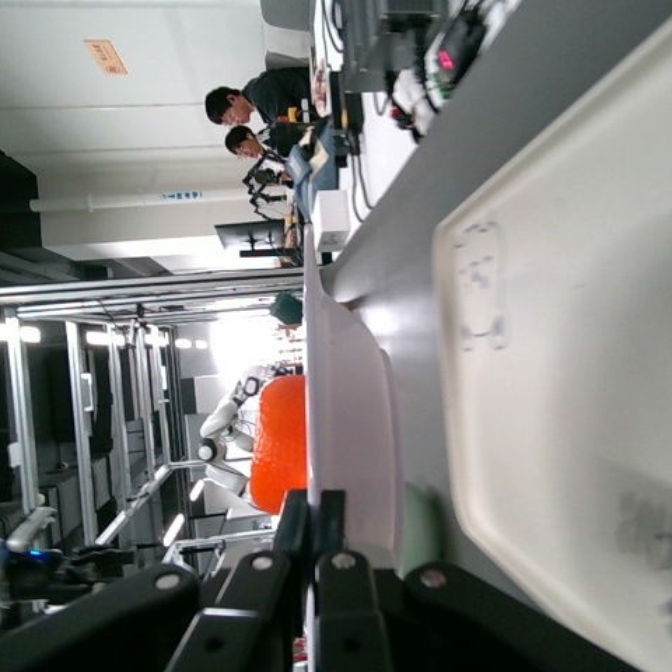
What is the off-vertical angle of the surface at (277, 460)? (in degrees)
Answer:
32 degrees
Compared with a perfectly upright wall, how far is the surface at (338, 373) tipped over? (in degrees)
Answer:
17 degrees
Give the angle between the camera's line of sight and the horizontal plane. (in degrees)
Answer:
6 degrees
